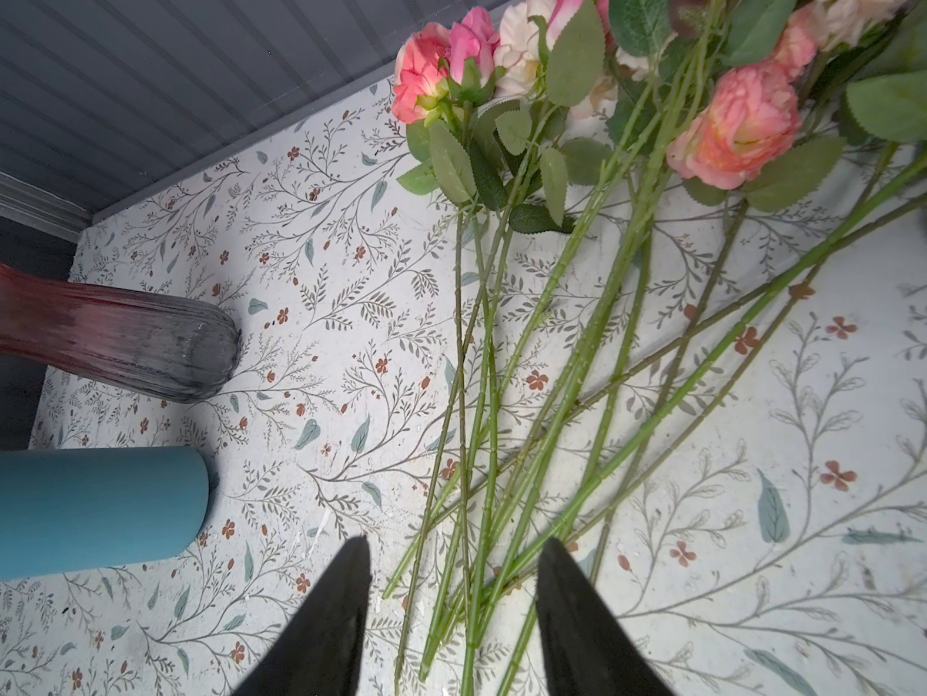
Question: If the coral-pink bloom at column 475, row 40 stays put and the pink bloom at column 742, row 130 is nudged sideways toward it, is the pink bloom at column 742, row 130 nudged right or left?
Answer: left

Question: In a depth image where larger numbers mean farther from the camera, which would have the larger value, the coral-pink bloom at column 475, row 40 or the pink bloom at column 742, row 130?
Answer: the coral-pink bloom

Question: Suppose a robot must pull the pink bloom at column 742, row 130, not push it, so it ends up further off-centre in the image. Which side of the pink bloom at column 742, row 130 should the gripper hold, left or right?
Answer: right

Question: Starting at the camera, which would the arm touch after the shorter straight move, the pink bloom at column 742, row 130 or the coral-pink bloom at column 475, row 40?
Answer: the pink bloom

